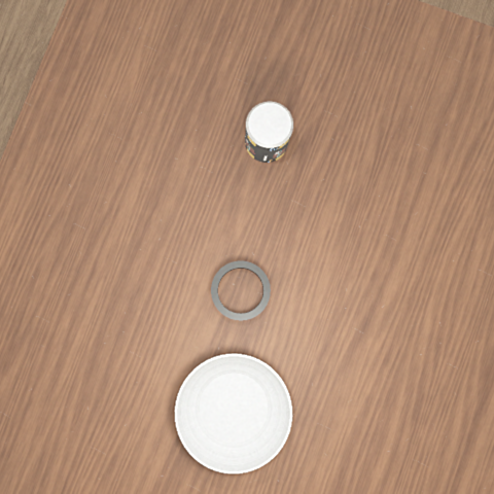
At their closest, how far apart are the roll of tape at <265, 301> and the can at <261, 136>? Around 174 mm.
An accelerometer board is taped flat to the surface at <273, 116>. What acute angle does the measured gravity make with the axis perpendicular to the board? Around 0 deg.
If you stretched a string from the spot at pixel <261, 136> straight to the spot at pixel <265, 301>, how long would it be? Around 268 mm.
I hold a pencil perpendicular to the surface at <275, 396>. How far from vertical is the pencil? Around 47 deg.
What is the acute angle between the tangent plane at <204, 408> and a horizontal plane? Around 3 deg.
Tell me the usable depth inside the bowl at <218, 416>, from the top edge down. Around 54 mm.
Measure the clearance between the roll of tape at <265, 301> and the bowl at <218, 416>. Around 58 mm.
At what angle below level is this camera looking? Around 84 deg.
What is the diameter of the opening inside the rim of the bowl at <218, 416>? Around 178 mm.
